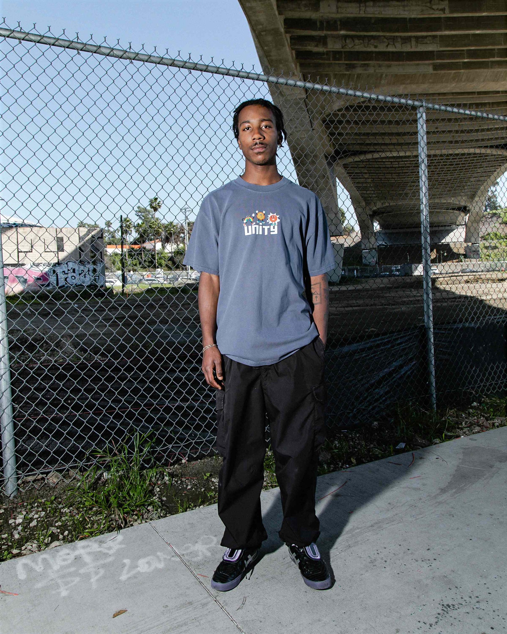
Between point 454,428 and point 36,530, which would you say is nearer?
point 36,530

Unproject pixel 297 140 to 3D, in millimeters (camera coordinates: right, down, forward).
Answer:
(1754, -7059, 19703)

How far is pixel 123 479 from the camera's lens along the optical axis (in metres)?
3.08

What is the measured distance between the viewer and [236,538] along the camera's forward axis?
215 cm

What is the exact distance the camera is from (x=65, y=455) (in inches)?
155

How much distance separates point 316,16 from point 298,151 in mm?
5478

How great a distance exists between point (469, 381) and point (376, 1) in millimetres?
14822

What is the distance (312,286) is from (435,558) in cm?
141

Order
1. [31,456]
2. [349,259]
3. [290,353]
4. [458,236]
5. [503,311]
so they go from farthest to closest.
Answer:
[458,236] > [349,259] > [503,311] > [31,456] > [290,353]

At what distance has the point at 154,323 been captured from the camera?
14242 mm

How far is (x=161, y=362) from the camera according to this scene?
7594 millimetres

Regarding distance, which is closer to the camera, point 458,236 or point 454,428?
point 454,428

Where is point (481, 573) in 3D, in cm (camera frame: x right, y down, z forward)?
(102, 115, 220)

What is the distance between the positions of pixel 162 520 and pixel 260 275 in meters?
1.55

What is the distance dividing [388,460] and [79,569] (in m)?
2.14

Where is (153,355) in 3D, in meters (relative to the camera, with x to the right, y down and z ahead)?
(-1.68, 0.65, 8.25)

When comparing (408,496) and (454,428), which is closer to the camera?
(408,496)

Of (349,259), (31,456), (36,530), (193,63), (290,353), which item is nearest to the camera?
(290,353)

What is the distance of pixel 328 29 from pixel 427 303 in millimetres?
14782

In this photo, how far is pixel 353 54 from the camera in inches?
714

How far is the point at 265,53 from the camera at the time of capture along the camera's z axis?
52.5 feet

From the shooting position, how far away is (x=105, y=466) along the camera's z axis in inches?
128

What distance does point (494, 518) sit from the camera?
2674 mm
